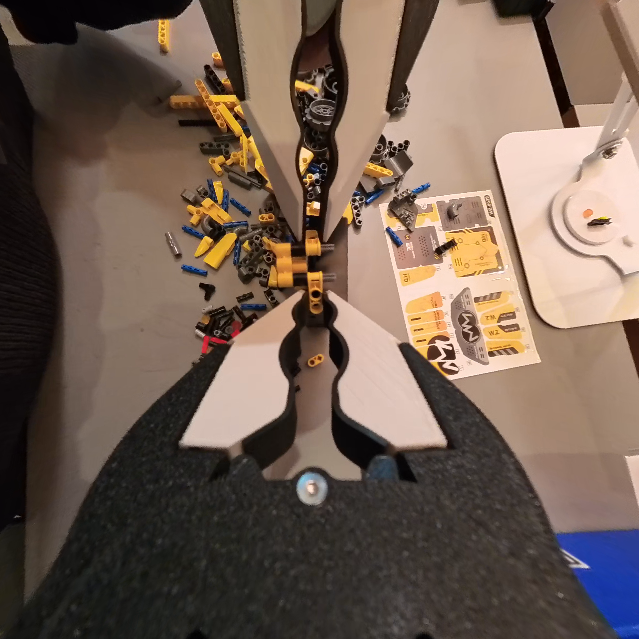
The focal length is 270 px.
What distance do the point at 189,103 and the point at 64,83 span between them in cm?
13.3

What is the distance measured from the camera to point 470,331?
271 millimetres

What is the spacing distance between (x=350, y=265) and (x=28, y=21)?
1.141 feet

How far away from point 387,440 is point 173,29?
18.16 inches

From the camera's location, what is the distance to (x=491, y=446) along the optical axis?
6.4cm

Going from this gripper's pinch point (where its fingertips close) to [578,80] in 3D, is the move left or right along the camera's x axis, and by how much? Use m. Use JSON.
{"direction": "right", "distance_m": 0.317}

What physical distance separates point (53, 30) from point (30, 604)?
1.336 ft

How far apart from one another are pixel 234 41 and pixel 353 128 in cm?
5.5

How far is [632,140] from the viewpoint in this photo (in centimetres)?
32.0

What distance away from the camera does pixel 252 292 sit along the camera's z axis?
262 millimetres

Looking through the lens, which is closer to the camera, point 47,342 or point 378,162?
point 47,342

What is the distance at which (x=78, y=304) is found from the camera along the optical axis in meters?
0.25

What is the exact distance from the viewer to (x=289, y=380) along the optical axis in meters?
0.08

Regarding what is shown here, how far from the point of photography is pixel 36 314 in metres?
0.21

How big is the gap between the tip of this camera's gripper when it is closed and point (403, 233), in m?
0.17

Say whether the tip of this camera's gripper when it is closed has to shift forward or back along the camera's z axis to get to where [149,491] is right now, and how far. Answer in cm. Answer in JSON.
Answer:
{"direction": "back", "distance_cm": 9.7}

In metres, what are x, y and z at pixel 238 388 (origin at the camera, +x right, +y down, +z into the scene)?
(-0.024, 0.020, 0.078)

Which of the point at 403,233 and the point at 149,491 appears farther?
the point at 403,233

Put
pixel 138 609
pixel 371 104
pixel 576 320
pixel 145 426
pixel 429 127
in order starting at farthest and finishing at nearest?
pixel 429 127 → pixel 576 320 → pixel 371 104 → pixel 145 426 → pixel 138 609

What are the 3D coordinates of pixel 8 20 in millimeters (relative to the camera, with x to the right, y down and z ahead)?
(-333, -319, 287)

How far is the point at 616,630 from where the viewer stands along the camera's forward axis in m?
0.14

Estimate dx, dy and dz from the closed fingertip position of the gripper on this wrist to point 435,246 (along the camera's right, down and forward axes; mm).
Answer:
(123, -63, 131)

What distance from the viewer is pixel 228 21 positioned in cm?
9.8

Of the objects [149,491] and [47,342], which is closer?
[149,491]

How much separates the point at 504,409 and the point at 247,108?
312 mm

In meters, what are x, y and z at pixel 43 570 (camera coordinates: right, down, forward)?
(-0.221, 0.201, 0.215)

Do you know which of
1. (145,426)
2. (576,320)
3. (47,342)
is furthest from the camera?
(576,320)
